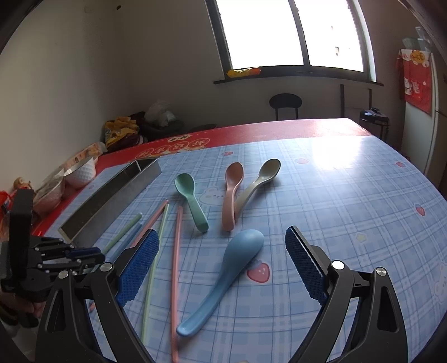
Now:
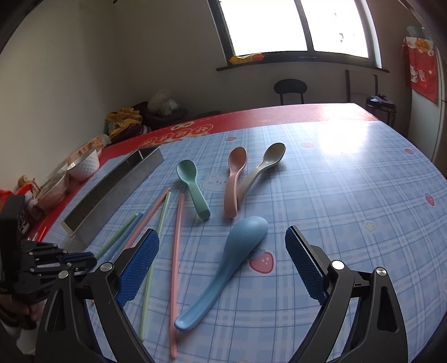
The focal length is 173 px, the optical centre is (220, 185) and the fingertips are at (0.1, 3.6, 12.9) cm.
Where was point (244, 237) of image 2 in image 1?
[241, 249]
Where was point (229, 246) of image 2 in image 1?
[228, 257]
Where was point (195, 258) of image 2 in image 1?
[194, 268]
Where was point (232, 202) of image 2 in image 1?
[230, 215]
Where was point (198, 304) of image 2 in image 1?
[198, 312]
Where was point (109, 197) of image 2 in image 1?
[109, 205]
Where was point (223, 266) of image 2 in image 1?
[222, 276]
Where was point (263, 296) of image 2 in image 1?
[261, 304]
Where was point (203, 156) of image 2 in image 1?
[201, 170]
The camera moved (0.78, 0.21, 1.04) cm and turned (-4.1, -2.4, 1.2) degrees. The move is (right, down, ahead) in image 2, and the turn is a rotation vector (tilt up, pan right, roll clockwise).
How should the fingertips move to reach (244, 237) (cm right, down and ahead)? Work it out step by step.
In image 1: (241, 249)
Lens distortion: small
Corrected for the turn = (241, 249) rotated by (4.1, 2.4, -1.2) degrees = (249, 235)
Parallax in x = 249 - 244 = 5 px, too small to triangulate
Depth by eye ≈ 16.7 cm
Right of the camera ≈ 2.4 cm
Down from the camera ≈ 5.2 cm
From the fingertips = (right, down, depth) - fingertips = (2.4, 5.2, 16.7) - (0.1, 3.6, 12.9) = (2.3, 1.6, 3.8) cm
If I closed now, would that point be between the fingertips? no
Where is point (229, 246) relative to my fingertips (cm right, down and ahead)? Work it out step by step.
In image 1: (228, 257)
Lens distortion: small
Corrected for the turn = (228, 257) rotated by (4.1, 2.4, -1.2) degrees = (236, 243)
Parallax in x = 236 - 229 = 7 px, too small to triangulate
Depth by eye ≈ 16.8 cm
Right of the camera ≈ 0.9 cm
Down from the camera ≈ 6.1 cm
From the fingertips = (right, down, depth) - fingertips = (0.9, 6.1, 16.8) - (0.1, 3.6, 12.9) = (0.8, 2.5, 3.9) cm
If I closed now, would that point be between the fingertips? no
